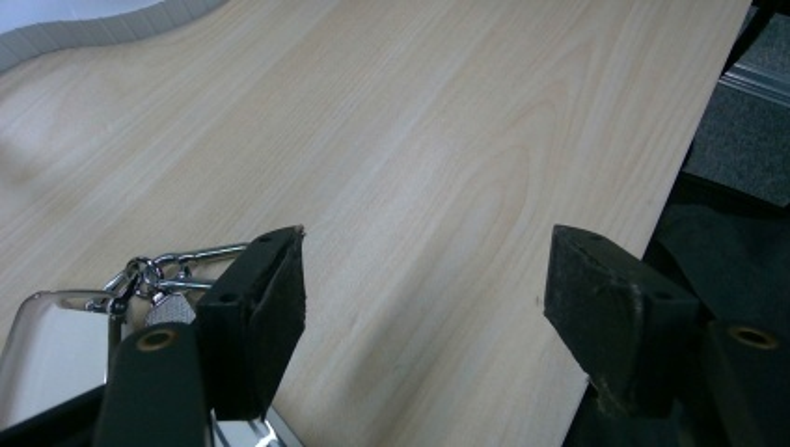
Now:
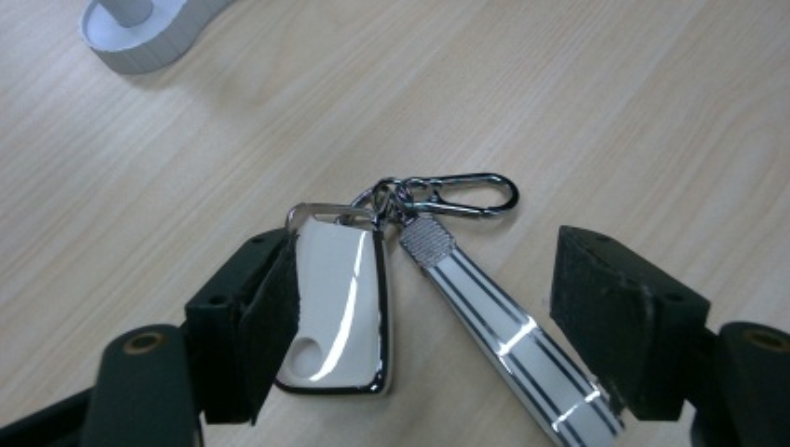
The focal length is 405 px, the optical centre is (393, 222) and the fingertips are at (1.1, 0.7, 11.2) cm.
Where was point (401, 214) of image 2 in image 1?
[153, 293]
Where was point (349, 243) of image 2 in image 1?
[92, 330]
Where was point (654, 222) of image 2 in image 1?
[397, 280]
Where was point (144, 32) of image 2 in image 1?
out of view
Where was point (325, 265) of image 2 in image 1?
[63, 359]
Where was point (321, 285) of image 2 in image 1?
[58, 384]
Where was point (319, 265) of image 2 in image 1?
[56, 360]
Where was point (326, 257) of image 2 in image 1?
[66, 349]
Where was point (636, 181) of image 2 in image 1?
[385, 240]
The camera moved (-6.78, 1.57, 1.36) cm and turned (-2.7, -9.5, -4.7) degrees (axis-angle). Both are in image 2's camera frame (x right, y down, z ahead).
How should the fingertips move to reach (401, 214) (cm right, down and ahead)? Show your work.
In image 1: (153, 293)
Lens distortion: small
Corrected for the turn = (153, 293) rotated by (2.7, 9.5, 4.7) degrees = (234, 253)
Shift in x = 234 - 401 = -167 px
Pixels from centre = 234 - 393 = -159 px
Depth = (focal length · move right - pixels from centre · move ahead) / shift = (405 · (-6.78) - (-159) · 1.36) / (-167) = (-2745.9 - (-216.24)) / (-167) = -2529.66 / (-167) = 15.1 cm
Right of the camera = (x - centre x) · depth / focal length = (401 - 393) · 15.1 / 405 = 0.3 cm
Down from the camera = (y - centre y) · depth / focal length = (214 - 222) · 15.1 / 405 = -0.3 cm
Offset = (right, down, depth) - fingertips = (0.3, -0.3, 15.1) - (1.1, 0.7, 11.2) = (-0.8, -1.0, 3.9) cm
Between the fingers? no
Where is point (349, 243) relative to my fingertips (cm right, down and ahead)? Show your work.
In image 1: (92, 330)
Lens distortion: small
Corrected for the turn = (92, 330) rotated by (2.7, 9.5, 4.7) degrees = (182, 281)
Shift in x = 182 - 349 = -167 px
Pixels from centre = 182 - 393 = -211 px
Depth = (focal length · move right - pixels from centre · move ahead) / shift = (405 · (-6.78) - (-211) · 1.36) / (-167) = (-2745.9 - (-286.96)) / (-167) = -2458.94 / (-167) = 14.7 cm
Right of the camera = (x - centre x) · depth / focal length = (349 - 393) · 14.7 / 405 = -1.6 cm
Down from the camera = (y - centre y) · depth / focal length = (243 - 222) · 14.7 / 405 = 0.8 cm
Offset = (right, down, depth) - fingertips = (-1.6, 0.8, 14.7) - (1.1, 0.7, 11.2) = (-2.7, 0.1, 3.5) cm
Between the fingers? no
